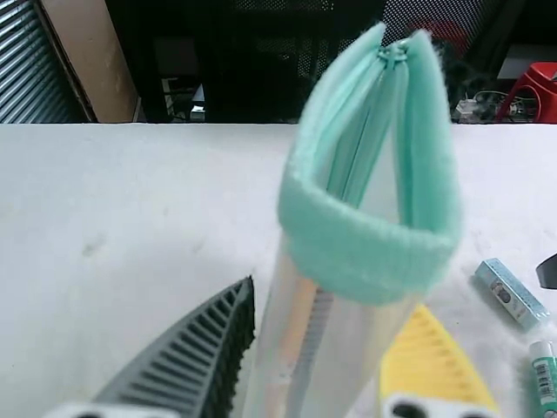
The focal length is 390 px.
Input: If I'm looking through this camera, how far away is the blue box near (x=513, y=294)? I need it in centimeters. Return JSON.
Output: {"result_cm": 29.3}
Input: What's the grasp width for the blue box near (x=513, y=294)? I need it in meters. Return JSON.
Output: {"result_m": 0.021}
